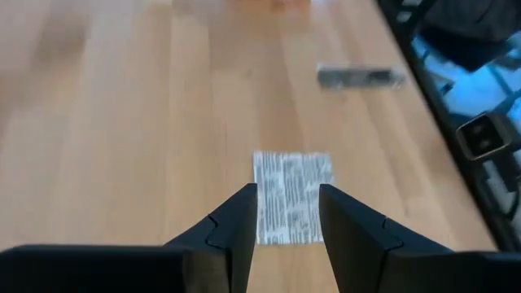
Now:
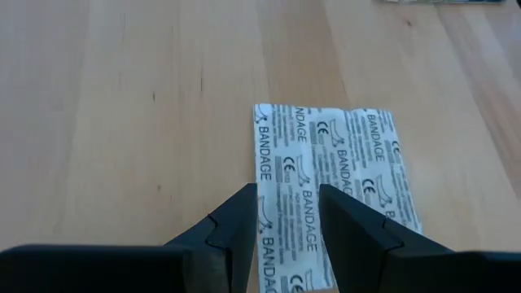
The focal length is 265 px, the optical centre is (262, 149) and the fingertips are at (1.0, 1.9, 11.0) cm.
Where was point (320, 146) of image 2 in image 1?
[288, 174]
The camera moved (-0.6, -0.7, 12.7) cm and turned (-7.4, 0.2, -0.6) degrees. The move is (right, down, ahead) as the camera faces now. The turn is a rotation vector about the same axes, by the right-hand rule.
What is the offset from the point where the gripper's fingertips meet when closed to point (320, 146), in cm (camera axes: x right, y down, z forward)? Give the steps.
Same point in image 1: (288, 174)
Lens distortion: small
Corrected for the turn = (288, 174) rotated by (7.4, -0.2, 0.6) degrees = (287, 140)
Parallax in x = 287 − 320 = -33 px
Pixels from centre = 287 − 262 = 25 px
Depth = (focal length × move right − pixels from centre × move ahead) / parallax = (265 × (-0.6) − 25 × 12.7) / (-33) = (-159 − 317.5) / (-33) = -476.5 / (-33) = 14.4 cm
Right of the camera = (x − centre x) × depth / focal length = (320 − 262) × 14.4 / 265 = 3.2 cm
Down from the camera = (y − centre y) × depth / focal length = (146 − 149) × 14.4 / 265 = -0.2 cm
From the fingertips = (right, down, depth) − fingertips = (3.2, -0.2, 14.4) − (1.0, 1.9, 11.0) = (2.2, -2.1, 3.4) cm
Is that point where the fingertips would close? no
